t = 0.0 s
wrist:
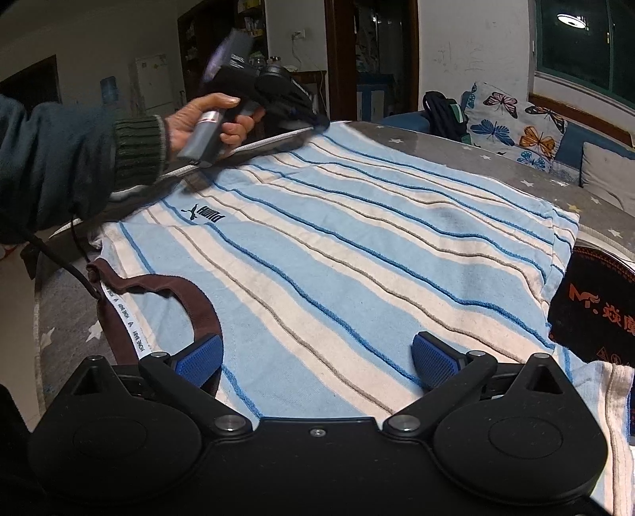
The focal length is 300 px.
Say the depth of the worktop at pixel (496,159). 17.0 inches
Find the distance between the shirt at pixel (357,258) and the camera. 8.4 inches
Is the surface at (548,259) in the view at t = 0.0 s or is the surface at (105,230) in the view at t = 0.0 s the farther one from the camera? the surface at (105,230) in the view at t = 0.0 s
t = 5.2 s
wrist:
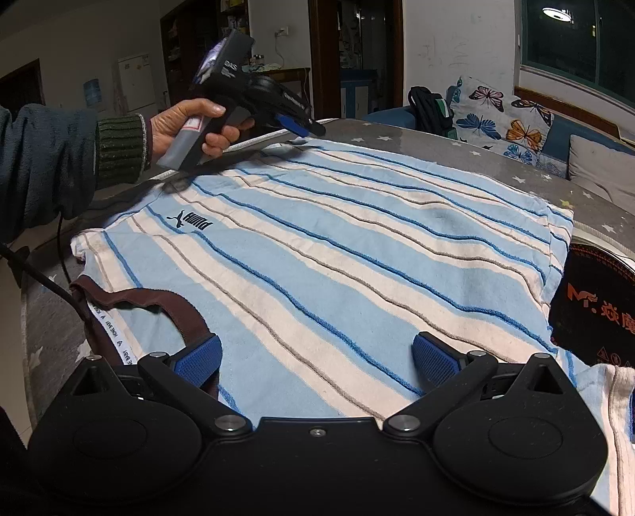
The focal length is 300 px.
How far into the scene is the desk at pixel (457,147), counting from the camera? 18.1 inches
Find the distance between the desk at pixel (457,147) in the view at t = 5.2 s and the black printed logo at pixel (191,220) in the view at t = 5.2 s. 17.7 inches
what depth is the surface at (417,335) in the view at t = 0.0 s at 5.2 inches
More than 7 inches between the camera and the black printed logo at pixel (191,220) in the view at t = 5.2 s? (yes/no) yes
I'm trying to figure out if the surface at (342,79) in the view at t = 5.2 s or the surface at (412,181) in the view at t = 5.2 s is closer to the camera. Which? the surface at (412,181) in the view at t = 5.2 s
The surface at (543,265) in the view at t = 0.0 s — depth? 7.2 inches
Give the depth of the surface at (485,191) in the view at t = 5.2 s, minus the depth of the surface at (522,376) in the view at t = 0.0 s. 8.8 inches
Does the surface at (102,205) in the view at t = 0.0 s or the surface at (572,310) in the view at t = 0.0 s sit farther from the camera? the surface at (102,205) in the view at t = 0.0 s
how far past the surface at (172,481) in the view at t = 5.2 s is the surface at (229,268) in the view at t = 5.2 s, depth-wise 6.8 inches
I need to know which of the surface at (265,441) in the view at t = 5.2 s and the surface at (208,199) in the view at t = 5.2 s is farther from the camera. the surface at (208,199) in the view at t = 5.2 s
